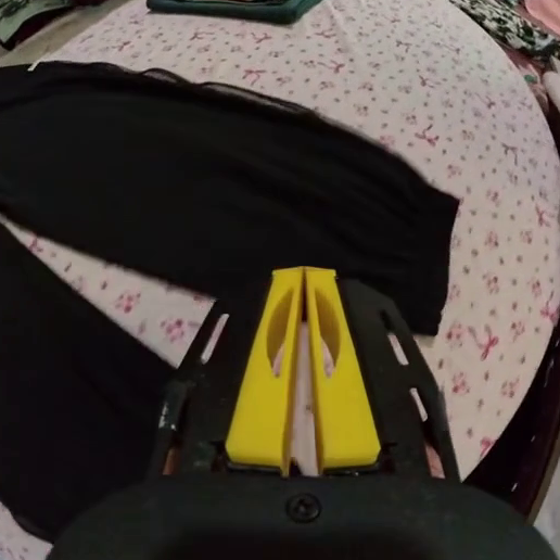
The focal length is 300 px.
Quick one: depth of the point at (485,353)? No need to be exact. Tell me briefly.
About 202 mm.

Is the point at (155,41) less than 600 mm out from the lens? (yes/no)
yes

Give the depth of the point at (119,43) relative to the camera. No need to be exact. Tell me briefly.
It's 322 mm away.

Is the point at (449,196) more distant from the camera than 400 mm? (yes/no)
no

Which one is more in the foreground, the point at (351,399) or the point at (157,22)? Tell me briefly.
The point at (351,399) is in front.

